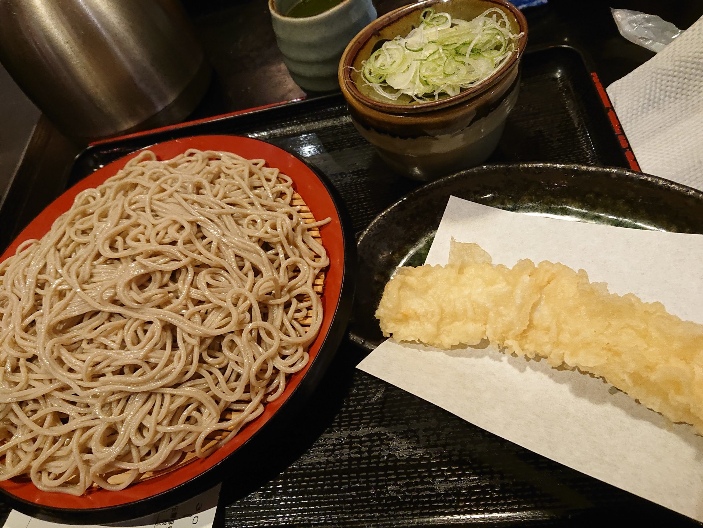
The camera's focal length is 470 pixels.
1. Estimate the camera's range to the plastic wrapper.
approx. 33.1 centimetres
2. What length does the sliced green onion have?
approx. 8.9 centimetres
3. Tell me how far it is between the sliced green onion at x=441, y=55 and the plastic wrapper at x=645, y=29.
approx. 17.9 centimetres
